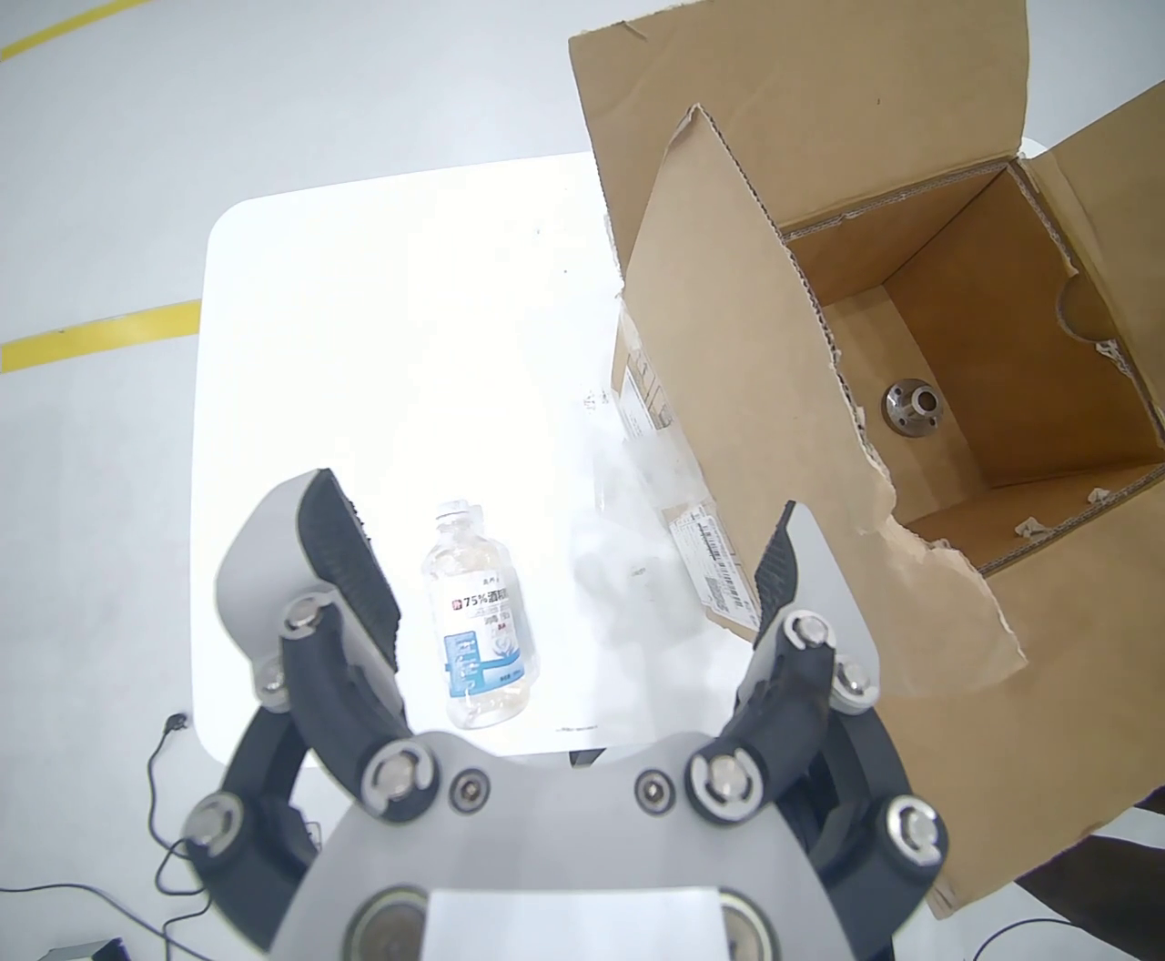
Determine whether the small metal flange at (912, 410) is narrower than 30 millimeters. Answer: No.
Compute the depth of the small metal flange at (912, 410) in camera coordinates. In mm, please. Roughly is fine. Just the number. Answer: 399
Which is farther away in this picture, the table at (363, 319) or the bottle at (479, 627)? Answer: table
